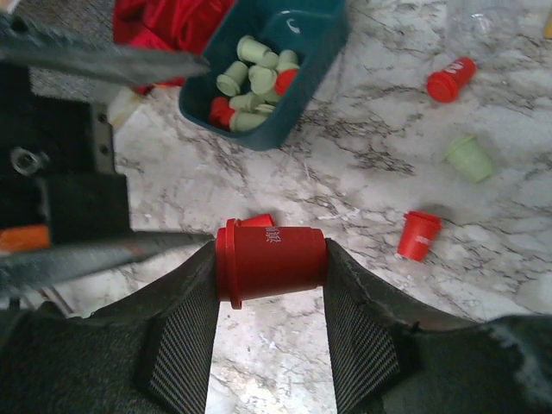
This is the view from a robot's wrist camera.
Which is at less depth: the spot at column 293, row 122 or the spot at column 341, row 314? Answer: the spot at column 341, row 314
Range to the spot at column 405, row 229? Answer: 31.8 centimeters
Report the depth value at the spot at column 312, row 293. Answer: 35.9 centimeters
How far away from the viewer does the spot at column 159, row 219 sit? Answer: 48.1 centimeters
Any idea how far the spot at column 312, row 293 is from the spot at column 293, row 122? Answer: 20.8 centimeters
